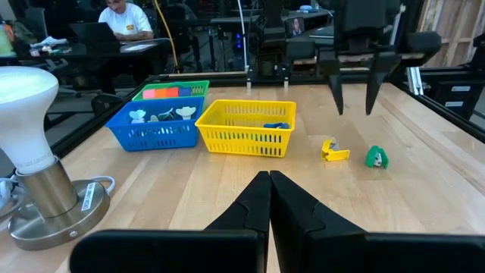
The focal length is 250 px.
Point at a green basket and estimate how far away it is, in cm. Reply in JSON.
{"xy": [198, 88], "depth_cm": 58.2}
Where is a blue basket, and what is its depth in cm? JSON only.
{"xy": [174, 133], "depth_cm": 40.8}
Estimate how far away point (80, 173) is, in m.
0.375
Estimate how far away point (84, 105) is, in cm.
339.7
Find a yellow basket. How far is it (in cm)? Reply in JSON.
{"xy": [221, 132], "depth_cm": 37.4}
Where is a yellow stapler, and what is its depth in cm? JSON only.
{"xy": [332, 155], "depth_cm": 36.5}
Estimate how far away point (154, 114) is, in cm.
48.5
